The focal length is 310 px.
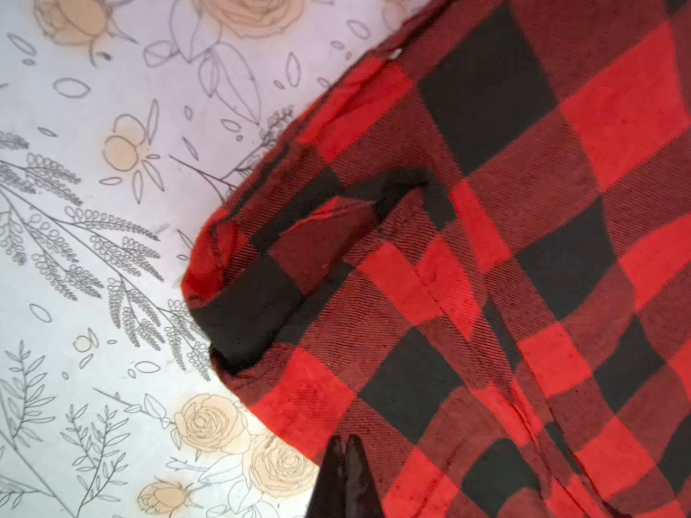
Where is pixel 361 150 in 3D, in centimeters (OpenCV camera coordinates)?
(0.6, -3.8, 11.7)

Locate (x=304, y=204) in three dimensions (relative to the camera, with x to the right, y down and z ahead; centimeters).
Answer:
(-1.6, -1.8, 11.6)

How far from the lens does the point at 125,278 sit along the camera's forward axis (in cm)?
11.3

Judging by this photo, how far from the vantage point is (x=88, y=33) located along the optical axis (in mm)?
98

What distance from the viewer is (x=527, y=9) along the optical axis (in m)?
0.114

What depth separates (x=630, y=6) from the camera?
0.117 meters

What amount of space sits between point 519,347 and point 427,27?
0.130 m

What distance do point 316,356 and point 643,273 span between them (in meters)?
0.160

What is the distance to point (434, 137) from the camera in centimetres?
11.9

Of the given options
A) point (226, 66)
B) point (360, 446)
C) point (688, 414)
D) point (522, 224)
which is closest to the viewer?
point (360, 446)

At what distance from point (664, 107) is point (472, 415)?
146mm

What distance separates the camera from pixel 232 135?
11.1 cm

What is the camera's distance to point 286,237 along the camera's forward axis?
0.115 metres

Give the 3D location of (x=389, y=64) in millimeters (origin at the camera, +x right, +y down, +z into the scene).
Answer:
(16, -65, 114)

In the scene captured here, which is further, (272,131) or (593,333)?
(593,333)

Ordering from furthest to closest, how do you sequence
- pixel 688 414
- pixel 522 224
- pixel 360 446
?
pixel 688 414, pixel 522 224, pixel 360 446

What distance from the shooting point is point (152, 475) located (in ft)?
0.423

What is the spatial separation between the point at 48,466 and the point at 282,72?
0.550ft

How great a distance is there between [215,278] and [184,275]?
0.010 meters

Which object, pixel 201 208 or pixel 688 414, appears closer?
pixel 201 208

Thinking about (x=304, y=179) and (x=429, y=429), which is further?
(x=429, y=429)

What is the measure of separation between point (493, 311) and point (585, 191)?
6.0 cm

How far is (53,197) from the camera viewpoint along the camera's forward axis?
10.4 cm
